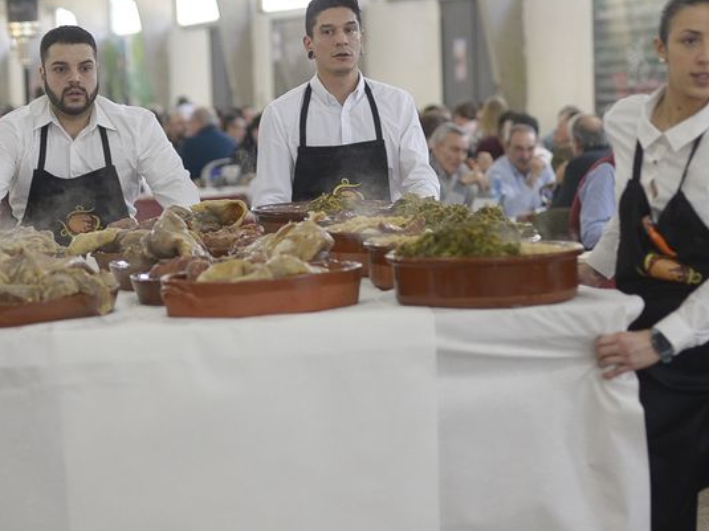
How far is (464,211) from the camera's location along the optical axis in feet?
10.6

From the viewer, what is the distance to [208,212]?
3.84 m

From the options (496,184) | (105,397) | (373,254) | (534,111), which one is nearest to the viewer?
(105,397)

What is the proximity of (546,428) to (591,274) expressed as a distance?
1.59 feet

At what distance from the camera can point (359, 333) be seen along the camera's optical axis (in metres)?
2.68

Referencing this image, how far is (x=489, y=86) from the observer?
56.2 feet

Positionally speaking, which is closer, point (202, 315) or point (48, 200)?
point (202, 315)

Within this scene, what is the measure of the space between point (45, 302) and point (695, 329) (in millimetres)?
1128

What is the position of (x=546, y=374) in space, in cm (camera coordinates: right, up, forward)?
(33, -19, 278)

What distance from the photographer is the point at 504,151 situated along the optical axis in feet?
31.9

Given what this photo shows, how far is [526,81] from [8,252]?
13035 mm

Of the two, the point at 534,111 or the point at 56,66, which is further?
the point at 534,111

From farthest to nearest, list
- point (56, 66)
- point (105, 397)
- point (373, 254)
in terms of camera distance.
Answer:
1. point (56, 66)
2. point (373, 254)
3. point (105, 397)

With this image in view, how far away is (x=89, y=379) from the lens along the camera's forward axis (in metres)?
2.59

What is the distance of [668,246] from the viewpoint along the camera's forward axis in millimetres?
2964

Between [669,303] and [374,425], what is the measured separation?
0.65 m

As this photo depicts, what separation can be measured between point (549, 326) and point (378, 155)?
1.98 m

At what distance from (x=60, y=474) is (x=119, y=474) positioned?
98 mm

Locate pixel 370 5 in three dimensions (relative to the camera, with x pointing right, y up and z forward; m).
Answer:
(0.18, 3.00, 18.61)

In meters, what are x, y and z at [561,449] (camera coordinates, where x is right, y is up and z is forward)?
(0.36, -0.32, 2.79)

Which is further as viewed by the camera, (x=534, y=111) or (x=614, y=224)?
(x=534, y=111)

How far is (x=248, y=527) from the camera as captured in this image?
2.65 meters

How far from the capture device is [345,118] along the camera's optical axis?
4.67 metres
